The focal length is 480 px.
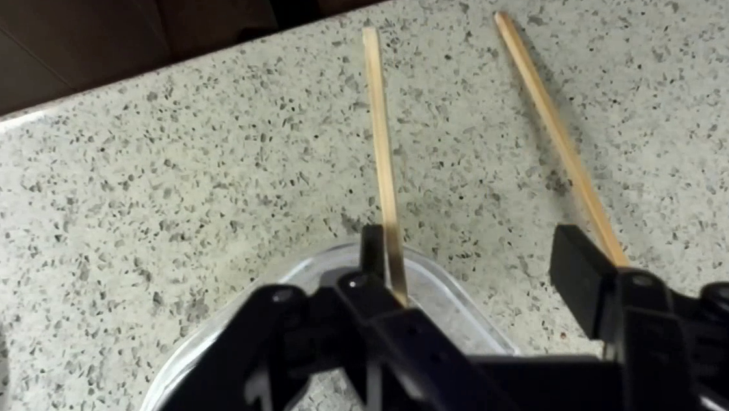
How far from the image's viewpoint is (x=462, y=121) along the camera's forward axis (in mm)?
252

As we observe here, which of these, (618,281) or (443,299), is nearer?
(618,281)

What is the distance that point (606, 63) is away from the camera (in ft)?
0.855

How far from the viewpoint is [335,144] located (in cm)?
24.9

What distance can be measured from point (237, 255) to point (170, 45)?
1113mm

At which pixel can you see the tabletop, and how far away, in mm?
(227, 161), 247 mm

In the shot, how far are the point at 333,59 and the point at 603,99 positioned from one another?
0.149 m

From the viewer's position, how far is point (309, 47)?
26.5cm

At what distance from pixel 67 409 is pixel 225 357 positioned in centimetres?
16.9

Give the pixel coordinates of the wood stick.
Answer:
[384, 161]

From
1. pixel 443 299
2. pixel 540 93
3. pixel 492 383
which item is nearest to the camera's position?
pixel 492 383

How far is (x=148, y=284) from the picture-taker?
23.0 cm

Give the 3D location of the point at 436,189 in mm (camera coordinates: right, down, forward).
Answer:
(37, -8, 242)

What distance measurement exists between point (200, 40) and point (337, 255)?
1.148m

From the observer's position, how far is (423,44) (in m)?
0.265

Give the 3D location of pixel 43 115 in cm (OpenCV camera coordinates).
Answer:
(-16.5, -4.6, 25.5)

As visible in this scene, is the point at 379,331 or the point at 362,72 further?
the point at 362,72

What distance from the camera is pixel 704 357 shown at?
0.112 m

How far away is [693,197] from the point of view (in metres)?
0.238
